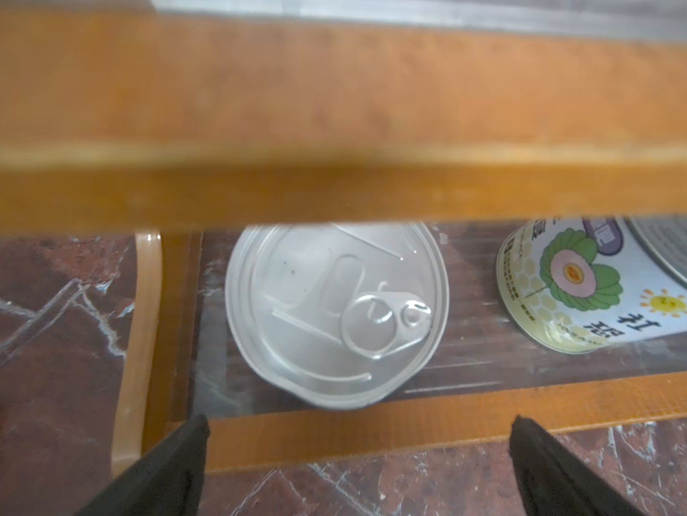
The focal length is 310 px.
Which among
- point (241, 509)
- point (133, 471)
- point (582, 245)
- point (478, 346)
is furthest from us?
point (478, 346)

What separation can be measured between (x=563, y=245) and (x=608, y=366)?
0.105 m

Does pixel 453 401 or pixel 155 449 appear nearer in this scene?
pixel 155 449

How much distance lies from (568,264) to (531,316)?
4.1cm

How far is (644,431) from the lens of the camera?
0.553 ft

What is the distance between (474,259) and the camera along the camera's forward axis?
0.647 feet

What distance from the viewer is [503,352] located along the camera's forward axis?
0.575ft

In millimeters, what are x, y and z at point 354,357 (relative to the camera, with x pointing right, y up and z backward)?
(4, -30, -98)

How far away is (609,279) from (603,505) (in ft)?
0.266

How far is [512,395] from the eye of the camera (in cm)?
14.9

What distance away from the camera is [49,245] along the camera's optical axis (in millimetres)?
185

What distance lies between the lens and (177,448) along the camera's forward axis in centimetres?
8.3

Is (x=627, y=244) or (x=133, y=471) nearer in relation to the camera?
(x=133, y=471)

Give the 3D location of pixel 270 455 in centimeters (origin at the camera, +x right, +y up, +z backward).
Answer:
(-3.1, -7.9, -13.3)

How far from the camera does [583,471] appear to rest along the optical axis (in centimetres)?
6.7

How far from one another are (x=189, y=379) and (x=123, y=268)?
73 millimetres

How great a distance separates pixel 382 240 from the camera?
113 mm

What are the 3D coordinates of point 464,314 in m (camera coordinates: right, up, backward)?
(0.073, -0.032, -0.183)

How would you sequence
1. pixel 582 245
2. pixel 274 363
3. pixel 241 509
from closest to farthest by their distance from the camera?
1. pixel 274 363
2. pixel 582 245
3. pixel 241 509

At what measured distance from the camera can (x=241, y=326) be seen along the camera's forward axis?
9.8 centimetres

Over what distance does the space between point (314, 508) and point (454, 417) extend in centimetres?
7.8

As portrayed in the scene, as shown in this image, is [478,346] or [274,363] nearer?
[274,363]

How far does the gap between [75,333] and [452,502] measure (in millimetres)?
210
